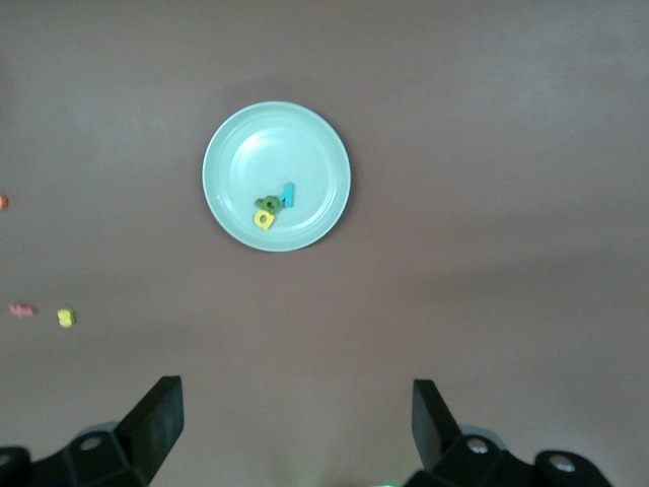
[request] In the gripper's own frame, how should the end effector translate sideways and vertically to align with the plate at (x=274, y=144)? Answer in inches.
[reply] Go 2.2 in to the left and 6.0 in up.
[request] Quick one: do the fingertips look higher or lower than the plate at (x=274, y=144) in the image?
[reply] The fingertips are lower in the image.
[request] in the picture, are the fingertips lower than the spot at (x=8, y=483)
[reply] No.
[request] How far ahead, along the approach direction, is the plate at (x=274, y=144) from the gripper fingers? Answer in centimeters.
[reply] Close to 38.9 cm.
